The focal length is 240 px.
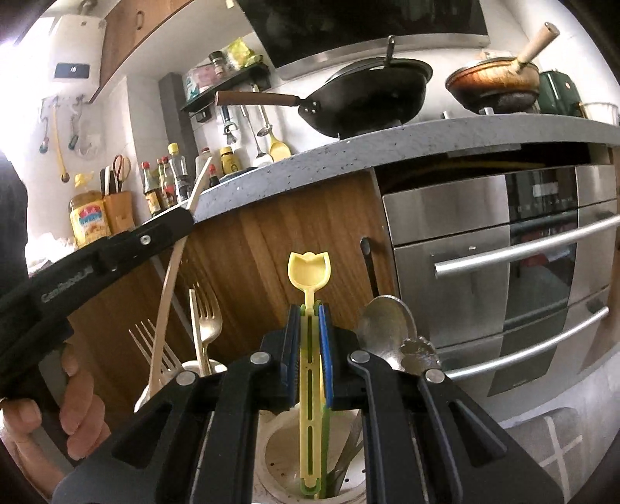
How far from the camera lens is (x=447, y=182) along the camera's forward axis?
0.280 metres

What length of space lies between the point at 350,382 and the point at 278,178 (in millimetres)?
284

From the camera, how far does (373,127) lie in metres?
0.499

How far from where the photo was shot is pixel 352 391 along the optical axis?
0.068 meters

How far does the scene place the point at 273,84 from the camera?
782 mm

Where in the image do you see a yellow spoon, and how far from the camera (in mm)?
(309, 271), 143 mm

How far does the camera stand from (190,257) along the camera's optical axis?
43.6 cm

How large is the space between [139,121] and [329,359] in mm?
1130

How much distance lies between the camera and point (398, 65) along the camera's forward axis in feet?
1.151

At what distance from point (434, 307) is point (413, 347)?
28.8 cm

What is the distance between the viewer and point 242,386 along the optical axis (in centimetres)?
6.5

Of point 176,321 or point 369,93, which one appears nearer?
point 369,93

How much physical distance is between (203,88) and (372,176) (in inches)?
34.44

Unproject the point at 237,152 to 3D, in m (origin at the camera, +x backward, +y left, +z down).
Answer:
(-0.901, 0.291, -0.426)

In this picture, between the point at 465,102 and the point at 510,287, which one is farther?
the point at 465,102

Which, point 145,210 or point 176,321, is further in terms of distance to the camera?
point 145,210

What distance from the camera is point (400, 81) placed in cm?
38.3

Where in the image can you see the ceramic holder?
(271, 446)

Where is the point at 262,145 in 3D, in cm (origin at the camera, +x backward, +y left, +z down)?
(-86.7, 17.6, -43.3)
